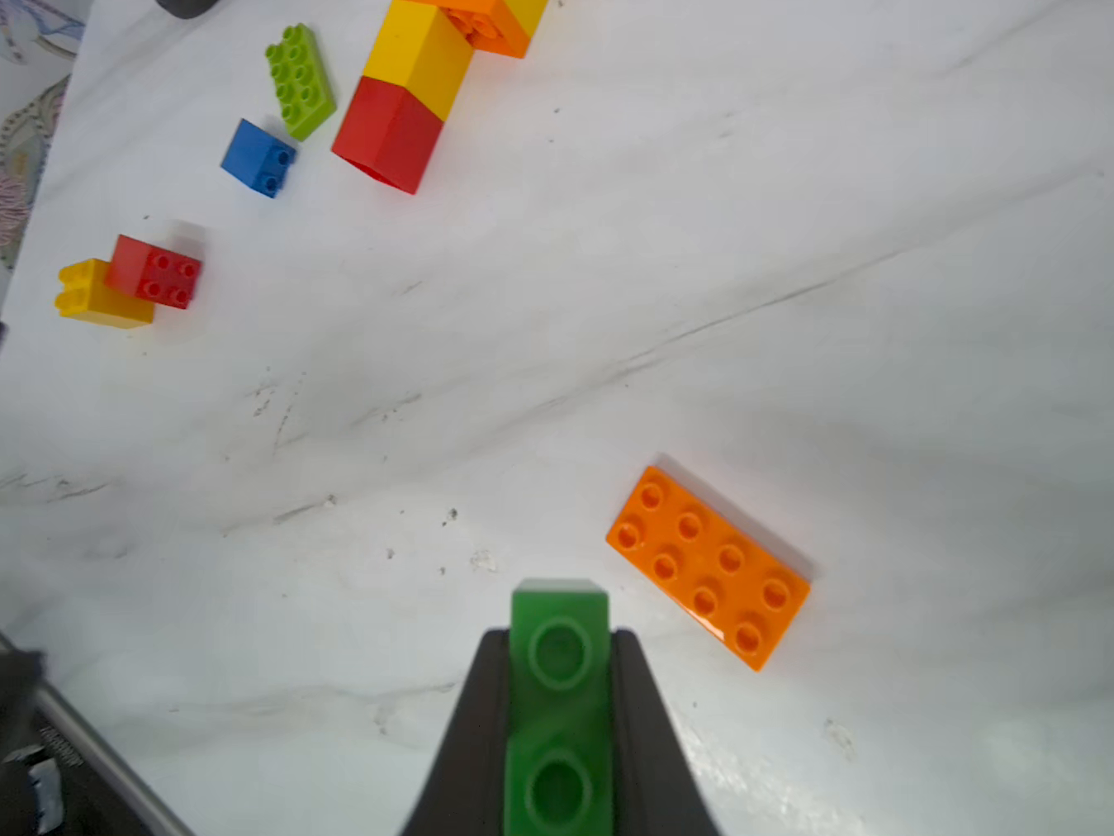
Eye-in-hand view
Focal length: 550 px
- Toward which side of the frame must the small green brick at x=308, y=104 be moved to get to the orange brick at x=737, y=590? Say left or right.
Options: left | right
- right
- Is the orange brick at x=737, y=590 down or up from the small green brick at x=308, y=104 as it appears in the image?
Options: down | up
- down
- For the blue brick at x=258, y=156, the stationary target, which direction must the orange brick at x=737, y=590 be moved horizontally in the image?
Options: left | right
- left
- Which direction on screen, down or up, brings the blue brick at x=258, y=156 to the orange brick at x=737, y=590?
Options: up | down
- down
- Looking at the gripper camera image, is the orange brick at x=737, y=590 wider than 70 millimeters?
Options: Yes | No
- No
